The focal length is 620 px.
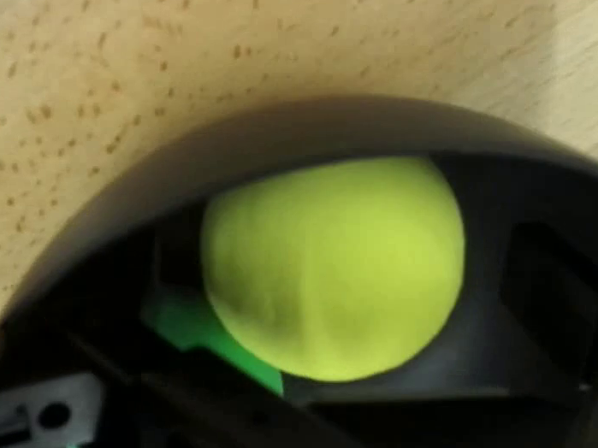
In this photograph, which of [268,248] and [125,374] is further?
[268,248]

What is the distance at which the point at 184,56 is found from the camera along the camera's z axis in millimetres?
143

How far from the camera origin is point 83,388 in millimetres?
105

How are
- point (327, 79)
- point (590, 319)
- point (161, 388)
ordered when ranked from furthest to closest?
point (327, 79)
point (590, 319)
point (161, 388)

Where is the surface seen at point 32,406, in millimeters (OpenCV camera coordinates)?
(-44, 30, 101)

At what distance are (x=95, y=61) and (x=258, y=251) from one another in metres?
0.057

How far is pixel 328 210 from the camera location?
139mm

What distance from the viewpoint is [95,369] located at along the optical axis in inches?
4.15

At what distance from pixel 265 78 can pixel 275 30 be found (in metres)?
0.012

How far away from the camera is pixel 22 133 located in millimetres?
146

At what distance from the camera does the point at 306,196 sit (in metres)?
0.139

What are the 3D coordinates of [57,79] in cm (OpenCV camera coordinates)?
(-5.6, -3.3, 14.0)

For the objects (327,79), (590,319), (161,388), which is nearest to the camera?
(161,388)

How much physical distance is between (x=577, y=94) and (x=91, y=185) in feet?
0.427

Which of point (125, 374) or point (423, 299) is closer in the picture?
point (125, 374)

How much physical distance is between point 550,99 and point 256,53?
8.1 centimetres

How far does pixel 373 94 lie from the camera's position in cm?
14.7

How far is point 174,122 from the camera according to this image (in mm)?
152

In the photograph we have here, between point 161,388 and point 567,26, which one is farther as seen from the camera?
point 567,26

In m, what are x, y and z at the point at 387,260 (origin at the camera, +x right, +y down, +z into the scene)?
(0.020, 0.008, 0.142)

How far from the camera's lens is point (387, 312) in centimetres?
14.5

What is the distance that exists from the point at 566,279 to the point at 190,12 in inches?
3.96
